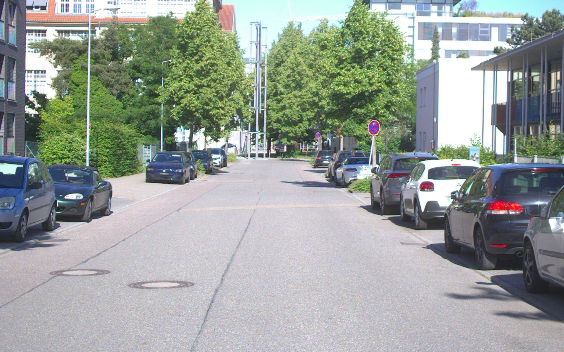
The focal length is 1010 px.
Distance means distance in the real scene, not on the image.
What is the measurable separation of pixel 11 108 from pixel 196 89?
10.2 meters

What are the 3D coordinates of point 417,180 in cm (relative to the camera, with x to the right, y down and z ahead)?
(322, 20, 2354)

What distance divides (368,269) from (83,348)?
660cm

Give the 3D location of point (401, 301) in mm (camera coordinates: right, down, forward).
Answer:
(1330, 1406, 11042)

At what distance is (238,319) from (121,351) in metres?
1.79

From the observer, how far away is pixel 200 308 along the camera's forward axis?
10202 mm

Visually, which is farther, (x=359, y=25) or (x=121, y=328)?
(x=359, y=25)

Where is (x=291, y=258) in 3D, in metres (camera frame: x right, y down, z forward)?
(0.17, 1.31, 15.28)

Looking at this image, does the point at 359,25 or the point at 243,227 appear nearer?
the point at 243,227

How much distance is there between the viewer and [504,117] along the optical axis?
61.6m

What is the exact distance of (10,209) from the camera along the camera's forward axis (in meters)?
17.1

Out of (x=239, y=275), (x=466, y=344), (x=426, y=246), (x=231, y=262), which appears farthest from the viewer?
(x=426, y=246)

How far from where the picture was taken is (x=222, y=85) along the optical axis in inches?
2182

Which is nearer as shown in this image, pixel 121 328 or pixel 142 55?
pixel 121 328

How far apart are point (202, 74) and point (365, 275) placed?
43984 mm

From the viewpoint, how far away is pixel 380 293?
458 inches

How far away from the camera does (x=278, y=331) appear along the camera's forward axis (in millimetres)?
9014

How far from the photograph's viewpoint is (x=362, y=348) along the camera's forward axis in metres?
8.25

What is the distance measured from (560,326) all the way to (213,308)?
342 cm

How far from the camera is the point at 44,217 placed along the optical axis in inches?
715

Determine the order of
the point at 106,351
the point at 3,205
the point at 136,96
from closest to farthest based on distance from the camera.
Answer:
1. the point at 106,351
2. the point at 3,205
3. the point at 136,96

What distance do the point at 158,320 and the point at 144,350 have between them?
1.42 m

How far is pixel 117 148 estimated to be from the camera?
49.6 metres
